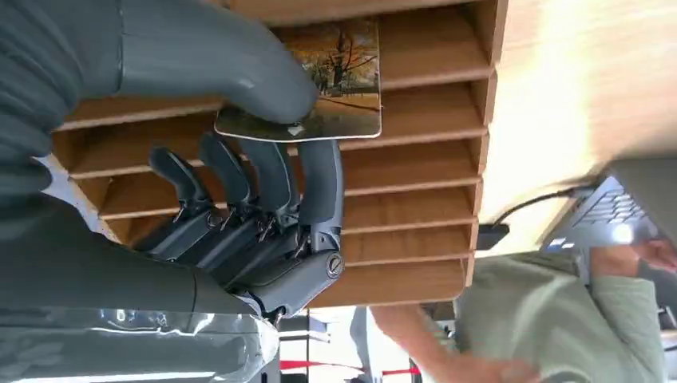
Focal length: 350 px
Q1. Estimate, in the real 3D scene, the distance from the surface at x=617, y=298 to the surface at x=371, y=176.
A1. 73.3 centimetres

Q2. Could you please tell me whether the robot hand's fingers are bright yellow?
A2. No, they are dark grey.

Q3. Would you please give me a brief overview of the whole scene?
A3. A dark grey robotic hand is holding a card with an autumn tree picture in front of a wooden rack with several slots. The rack sits on a light wooden surface, and the view appears turned on its side. In the background there is a person in a greenish-grey top and what looks like a laptop.

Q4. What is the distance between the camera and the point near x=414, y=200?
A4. 21.0 centimetres

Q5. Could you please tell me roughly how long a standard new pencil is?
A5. About 19 centimetres (7.5 inches).

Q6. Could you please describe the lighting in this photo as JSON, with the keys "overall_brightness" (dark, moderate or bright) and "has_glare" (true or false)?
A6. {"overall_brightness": "bright", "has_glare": true}

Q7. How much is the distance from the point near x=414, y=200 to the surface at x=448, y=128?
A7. 5.6 centimetres

